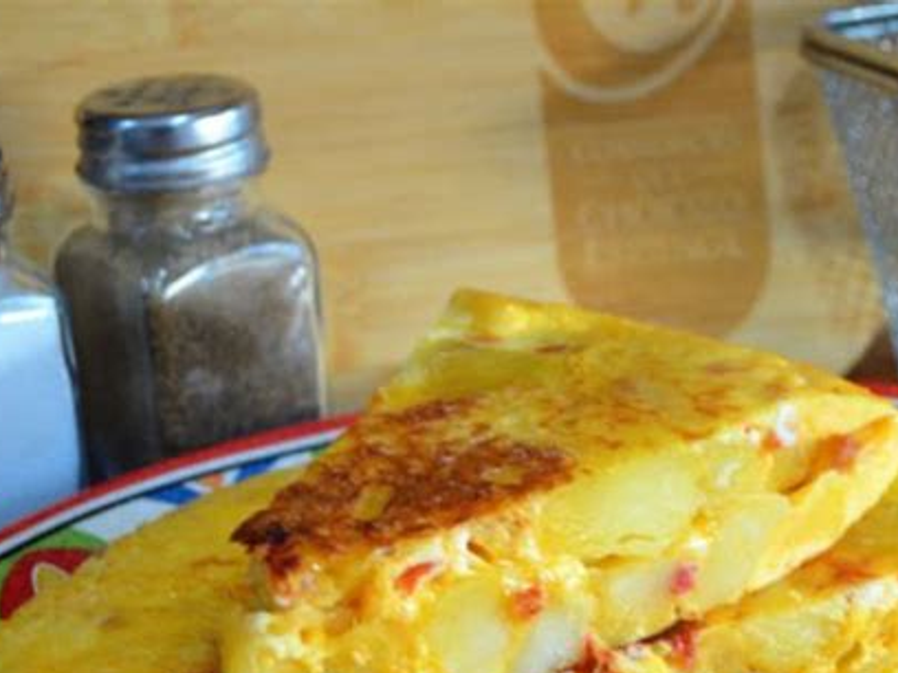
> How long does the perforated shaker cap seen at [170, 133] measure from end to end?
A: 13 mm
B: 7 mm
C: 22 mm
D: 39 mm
D
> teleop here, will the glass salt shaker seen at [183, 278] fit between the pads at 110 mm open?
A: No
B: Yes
B
